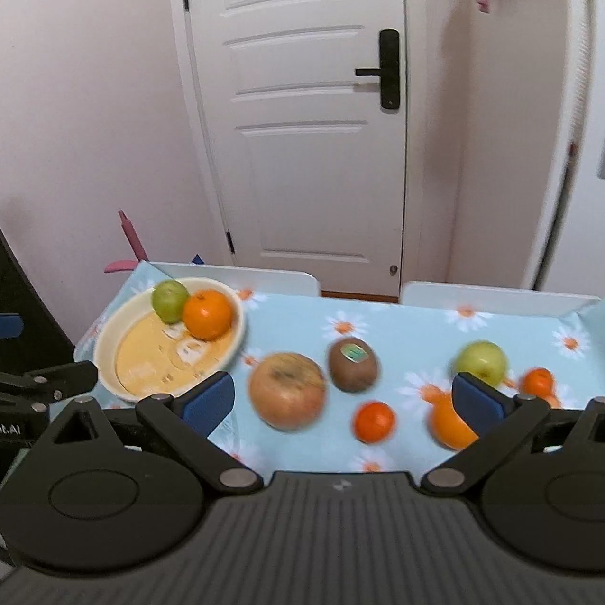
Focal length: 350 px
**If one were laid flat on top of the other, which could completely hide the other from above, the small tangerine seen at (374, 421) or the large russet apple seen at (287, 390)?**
The large russet apple

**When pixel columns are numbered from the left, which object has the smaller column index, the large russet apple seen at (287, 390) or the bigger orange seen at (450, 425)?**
The large russet apple

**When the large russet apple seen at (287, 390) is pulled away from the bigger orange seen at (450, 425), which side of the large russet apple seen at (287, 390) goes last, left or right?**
Right

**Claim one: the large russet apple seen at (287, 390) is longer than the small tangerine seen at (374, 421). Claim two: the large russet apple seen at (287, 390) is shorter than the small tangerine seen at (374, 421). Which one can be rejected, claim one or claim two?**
Claim two

